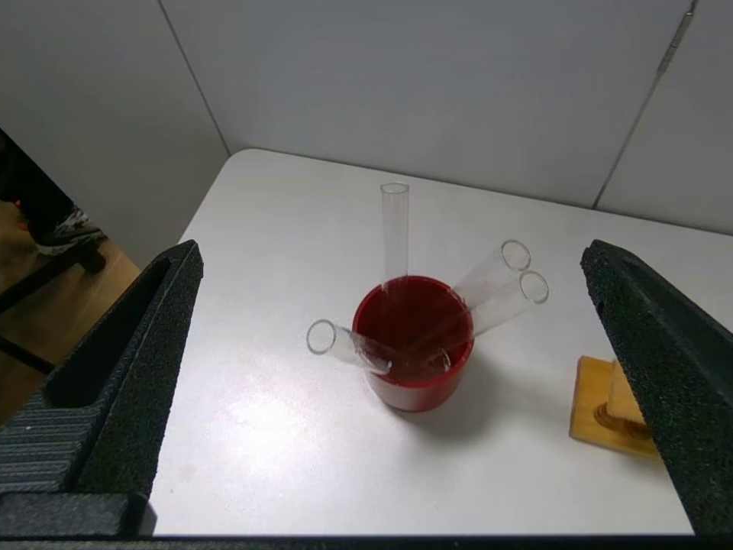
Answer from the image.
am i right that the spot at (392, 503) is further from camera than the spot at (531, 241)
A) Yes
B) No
B

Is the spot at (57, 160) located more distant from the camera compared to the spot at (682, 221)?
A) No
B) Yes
B

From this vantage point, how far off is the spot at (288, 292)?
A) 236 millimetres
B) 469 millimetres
B

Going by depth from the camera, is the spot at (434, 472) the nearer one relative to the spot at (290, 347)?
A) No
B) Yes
B

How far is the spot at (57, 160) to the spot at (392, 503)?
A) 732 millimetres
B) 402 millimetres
A

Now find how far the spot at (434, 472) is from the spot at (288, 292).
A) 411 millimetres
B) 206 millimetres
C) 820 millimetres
B

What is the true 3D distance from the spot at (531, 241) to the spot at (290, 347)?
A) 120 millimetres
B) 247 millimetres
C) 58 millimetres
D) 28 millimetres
B

